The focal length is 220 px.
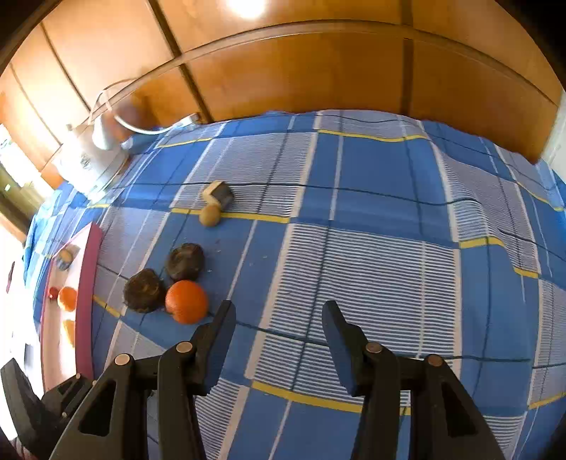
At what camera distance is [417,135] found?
0.743 feet

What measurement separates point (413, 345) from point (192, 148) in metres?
0.41

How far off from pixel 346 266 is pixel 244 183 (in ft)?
0.52

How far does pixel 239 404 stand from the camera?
0.465 feet

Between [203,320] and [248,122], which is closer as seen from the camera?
[203,320]

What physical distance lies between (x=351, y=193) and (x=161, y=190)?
0.28m

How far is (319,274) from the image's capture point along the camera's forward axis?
186mm

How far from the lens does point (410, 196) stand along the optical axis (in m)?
0.20

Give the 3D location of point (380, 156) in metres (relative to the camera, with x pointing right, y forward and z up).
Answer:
(0.129, 0.236, 0.114)

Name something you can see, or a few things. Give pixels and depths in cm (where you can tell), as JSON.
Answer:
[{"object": "tray", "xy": [86, 283]}, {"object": "brown fruits", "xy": [144, 289], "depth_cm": 18.7}, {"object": "small yellow fruit", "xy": [209, 215], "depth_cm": 23.1}, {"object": "grey block", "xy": [221, 195], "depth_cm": 22.8}]

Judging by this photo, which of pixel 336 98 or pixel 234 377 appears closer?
pixel 234 377

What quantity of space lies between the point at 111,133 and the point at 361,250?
1.667 ft

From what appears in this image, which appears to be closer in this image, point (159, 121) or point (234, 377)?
point (234, 377)

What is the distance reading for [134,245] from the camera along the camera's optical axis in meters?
0.25

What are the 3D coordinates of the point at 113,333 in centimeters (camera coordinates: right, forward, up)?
(-20.2, 19.3, -10.6)

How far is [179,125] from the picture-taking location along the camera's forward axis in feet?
1.22

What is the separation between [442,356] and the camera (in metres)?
0.12

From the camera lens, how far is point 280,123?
0.31 metres
